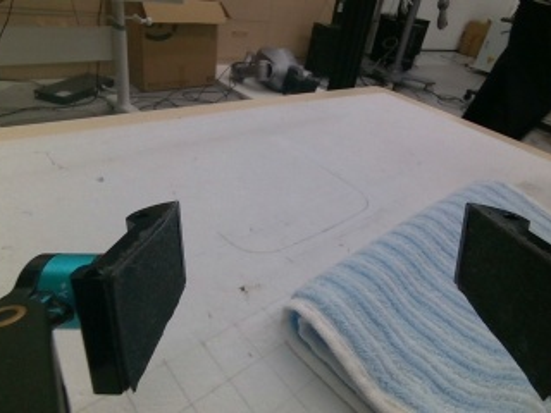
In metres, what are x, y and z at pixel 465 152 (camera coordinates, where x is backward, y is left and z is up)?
(-0.470, -0.243, 0.069)

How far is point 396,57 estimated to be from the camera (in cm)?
330.6

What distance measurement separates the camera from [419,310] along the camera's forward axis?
227 mm

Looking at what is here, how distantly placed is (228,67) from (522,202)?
2.662 m

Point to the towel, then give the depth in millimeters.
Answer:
(402, 317), 220 millimeters

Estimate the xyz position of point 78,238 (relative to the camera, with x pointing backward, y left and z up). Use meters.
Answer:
(-0.236, 0.123, -0.020)

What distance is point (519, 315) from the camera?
0.256 feet

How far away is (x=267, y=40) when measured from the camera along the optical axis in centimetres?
285.4

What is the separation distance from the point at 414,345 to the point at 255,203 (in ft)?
0.506

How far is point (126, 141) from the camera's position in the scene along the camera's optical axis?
0.353 m

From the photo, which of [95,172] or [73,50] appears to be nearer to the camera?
[95,172]

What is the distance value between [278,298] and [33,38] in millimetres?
1836

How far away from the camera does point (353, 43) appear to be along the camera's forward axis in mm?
1474

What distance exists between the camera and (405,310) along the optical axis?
0.224 meters

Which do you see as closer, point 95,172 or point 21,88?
point 95,172

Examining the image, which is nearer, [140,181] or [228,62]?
[140,181]

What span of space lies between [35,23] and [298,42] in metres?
1.908

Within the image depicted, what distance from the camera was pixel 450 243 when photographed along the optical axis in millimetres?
286
